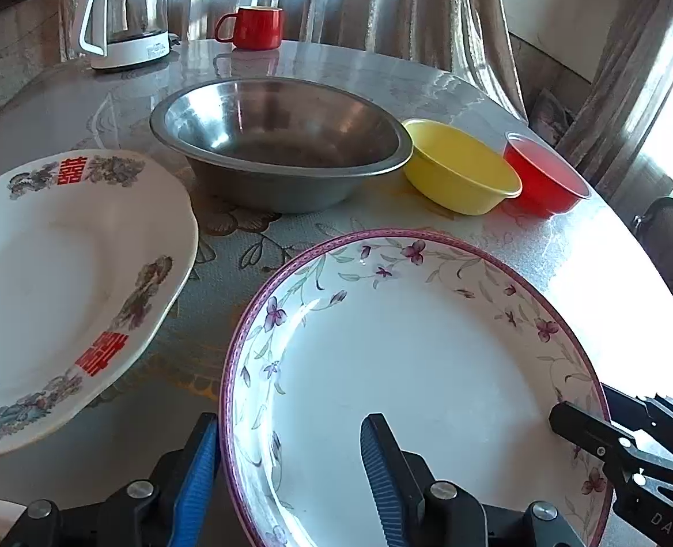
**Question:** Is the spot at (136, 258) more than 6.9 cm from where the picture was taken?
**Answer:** yes

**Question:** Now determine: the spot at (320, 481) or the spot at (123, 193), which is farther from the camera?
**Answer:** the spot at (123, 193)

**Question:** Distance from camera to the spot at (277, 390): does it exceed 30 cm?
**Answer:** no

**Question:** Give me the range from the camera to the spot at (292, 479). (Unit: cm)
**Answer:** 11.4 cm

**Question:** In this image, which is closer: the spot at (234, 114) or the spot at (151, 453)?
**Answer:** the spot at (151, 453)

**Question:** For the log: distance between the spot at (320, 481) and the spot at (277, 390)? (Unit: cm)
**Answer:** 4.1 cm

